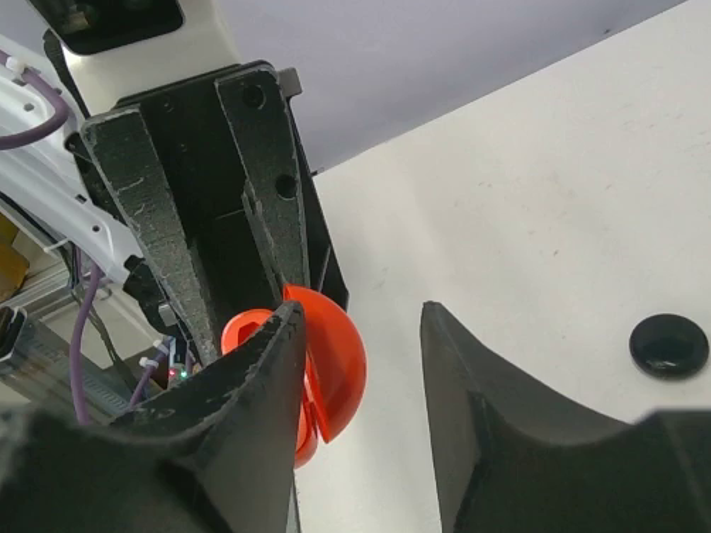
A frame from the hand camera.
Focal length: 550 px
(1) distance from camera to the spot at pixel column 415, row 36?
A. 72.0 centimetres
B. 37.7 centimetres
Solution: A
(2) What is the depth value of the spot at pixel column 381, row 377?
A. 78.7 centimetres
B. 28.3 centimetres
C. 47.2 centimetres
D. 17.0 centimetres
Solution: C
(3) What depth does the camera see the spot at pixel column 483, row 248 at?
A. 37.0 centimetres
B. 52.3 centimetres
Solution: B
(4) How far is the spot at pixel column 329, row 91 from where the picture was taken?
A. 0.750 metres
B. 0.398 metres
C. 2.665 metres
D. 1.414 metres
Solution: A
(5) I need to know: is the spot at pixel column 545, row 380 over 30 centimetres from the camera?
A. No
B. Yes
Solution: B
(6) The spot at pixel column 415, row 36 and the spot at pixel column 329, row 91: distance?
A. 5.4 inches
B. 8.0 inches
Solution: A
